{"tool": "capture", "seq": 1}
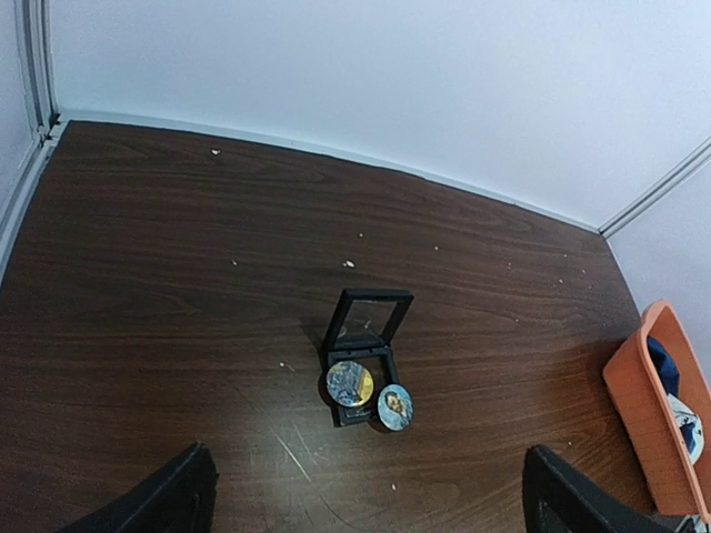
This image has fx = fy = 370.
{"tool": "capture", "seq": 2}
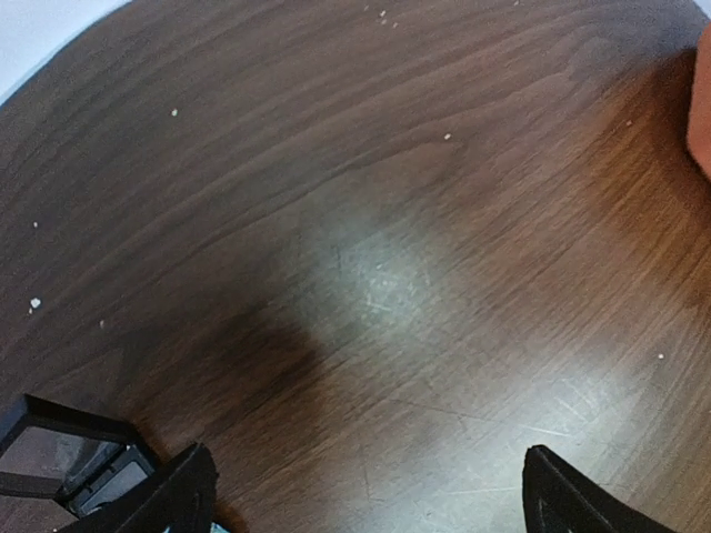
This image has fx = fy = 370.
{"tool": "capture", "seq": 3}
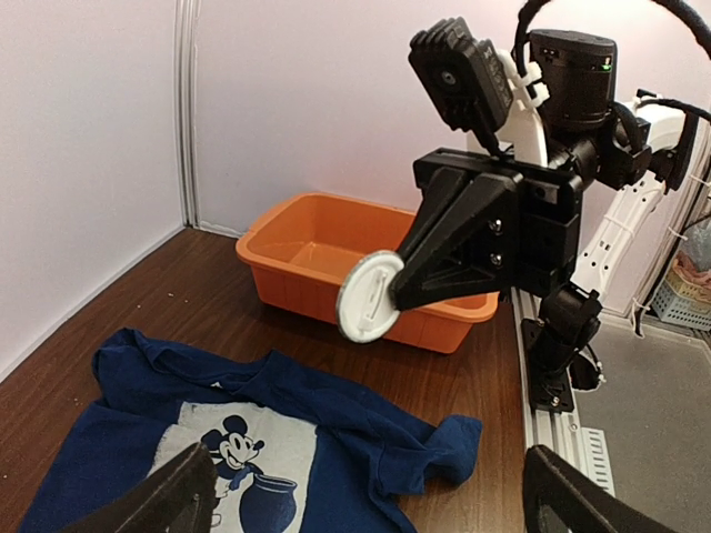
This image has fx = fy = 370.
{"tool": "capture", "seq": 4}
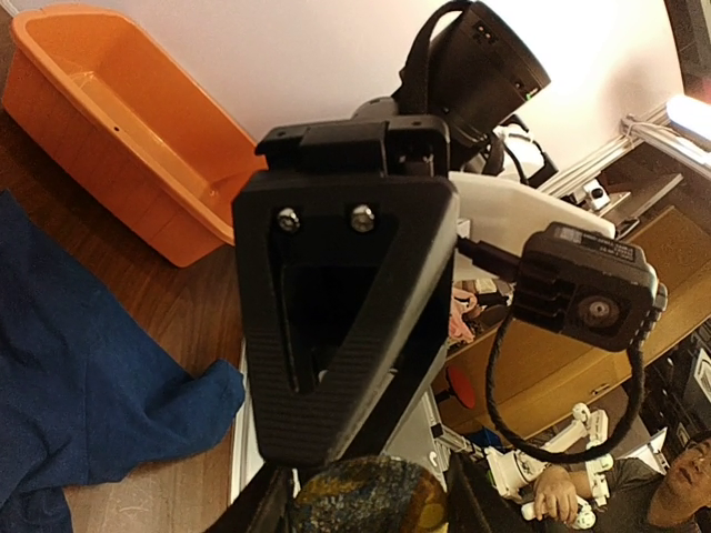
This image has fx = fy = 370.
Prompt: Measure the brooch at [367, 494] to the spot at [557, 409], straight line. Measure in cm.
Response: 307.4 cm

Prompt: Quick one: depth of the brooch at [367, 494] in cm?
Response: 8.2 cm

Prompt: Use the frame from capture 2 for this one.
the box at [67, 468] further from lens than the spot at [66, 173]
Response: no

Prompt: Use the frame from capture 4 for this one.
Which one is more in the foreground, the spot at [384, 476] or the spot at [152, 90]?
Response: the spot at [384, 476]

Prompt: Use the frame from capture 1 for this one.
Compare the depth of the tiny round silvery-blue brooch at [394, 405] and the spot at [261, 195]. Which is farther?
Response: the spot at [261, 195]

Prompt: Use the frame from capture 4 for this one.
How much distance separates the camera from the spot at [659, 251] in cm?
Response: 240.0 cm

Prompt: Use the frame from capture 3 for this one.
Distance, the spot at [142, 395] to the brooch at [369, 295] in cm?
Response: 36.9 cm

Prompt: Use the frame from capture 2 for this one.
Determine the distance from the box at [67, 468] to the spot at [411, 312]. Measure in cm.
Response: 21.3 cm

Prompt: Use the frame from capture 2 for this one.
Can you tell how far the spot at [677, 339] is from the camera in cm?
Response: 18.7 cm

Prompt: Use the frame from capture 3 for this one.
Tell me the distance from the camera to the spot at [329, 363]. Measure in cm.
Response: 49.7 cm

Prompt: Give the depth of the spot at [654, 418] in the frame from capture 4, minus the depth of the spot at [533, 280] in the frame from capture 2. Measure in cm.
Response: 296.4 cm

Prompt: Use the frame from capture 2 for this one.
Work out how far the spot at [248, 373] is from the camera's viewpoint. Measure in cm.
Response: 16.5 cm

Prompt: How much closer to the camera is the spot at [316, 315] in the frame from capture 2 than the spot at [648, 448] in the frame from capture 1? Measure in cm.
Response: 26.6 cm

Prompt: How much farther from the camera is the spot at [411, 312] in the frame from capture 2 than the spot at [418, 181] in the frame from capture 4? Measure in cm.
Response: 7.6 cm

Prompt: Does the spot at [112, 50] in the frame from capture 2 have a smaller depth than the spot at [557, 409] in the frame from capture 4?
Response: yes

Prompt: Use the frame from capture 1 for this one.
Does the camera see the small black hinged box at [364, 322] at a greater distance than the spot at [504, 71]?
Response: no

